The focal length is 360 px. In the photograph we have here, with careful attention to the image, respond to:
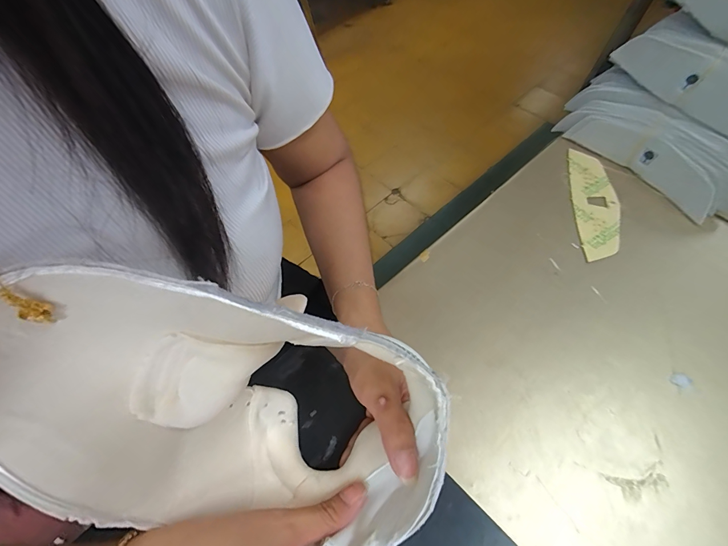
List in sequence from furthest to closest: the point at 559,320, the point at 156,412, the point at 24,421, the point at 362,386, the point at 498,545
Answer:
the point at 559,320 > the point at 498,545 > the point at 362,386 > the point at 156,412 > the point at 24,421

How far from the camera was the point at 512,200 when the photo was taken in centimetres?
47.6

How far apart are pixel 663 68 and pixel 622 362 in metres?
0.374

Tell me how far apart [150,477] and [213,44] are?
236 mm

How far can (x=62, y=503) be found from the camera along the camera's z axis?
6.48 inches

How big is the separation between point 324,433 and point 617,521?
0.808 feet

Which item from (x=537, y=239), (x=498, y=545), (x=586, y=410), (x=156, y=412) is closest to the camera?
(x=156, y=412)

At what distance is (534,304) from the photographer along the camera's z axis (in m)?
0.384

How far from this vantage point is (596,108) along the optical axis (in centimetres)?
49.1

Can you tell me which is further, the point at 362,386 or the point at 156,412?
the point at 362,386

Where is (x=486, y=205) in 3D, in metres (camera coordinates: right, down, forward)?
(0.164, -0.091, 0.476)

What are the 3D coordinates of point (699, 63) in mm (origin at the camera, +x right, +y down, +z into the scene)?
(390, -244, 413)

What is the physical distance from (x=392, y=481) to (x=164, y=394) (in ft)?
0.501

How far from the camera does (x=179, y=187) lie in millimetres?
179

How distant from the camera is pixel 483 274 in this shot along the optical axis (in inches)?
16.05

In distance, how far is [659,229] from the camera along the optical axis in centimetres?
43.0

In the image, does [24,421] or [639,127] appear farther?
[639,127]

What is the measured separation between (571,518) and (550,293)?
207mm

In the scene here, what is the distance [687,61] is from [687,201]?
163mm

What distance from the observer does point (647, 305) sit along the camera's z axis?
14.83 inches

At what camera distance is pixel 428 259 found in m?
0.426

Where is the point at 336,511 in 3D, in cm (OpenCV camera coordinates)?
(-1.7, 15.0, 22.3)

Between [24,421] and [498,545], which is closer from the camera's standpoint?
[24,421]
